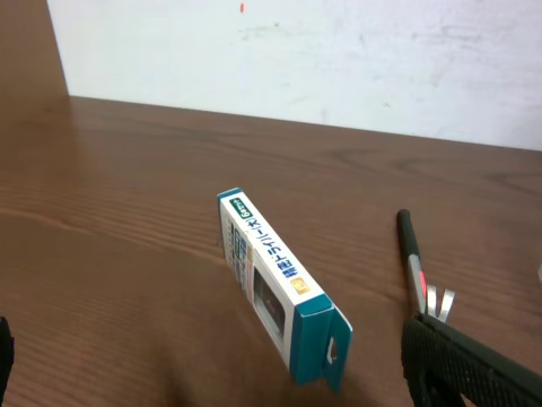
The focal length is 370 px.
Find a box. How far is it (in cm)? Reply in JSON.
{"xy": [306, 323], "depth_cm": 20.7}
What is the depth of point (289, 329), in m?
0.224
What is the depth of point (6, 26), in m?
0.570
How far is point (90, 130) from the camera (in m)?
0.595
